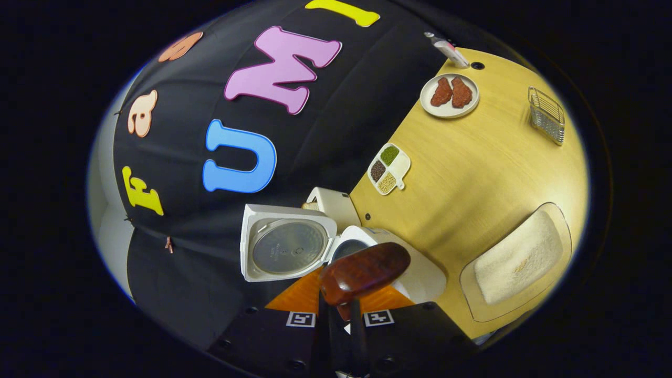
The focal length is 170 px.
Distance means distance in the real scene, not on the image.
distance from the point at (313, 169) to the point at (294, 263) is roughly 40.0 centimetres
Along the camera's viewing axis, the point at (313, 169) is 64.7 centimetres out.
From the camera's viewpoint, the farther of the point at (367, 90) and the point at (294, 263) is the point at (367, 90).
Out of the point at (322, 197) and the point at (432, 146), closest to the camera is the point at (432, 146).
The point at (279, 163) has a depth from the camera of 58.2 centimetres.
